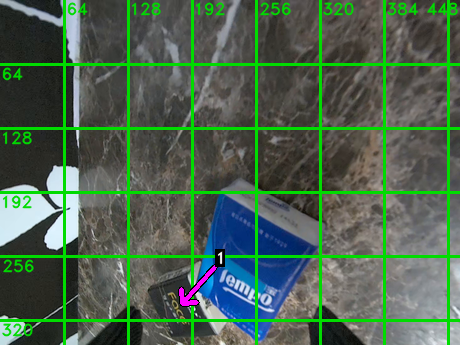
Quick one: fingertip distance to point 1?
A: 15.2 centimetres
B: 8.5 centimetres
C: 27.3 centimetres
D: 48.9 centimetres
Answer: B: 8.5 centimetres
